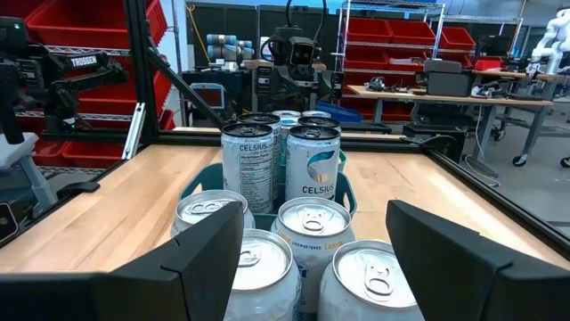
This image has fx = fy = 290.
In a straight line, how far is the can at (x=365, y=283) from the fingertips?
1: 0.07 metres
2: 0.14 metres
1
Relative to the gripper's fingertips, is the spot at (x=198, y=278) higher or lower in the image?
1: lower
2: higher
1
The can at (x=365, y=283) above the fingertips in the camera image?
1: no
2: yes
1
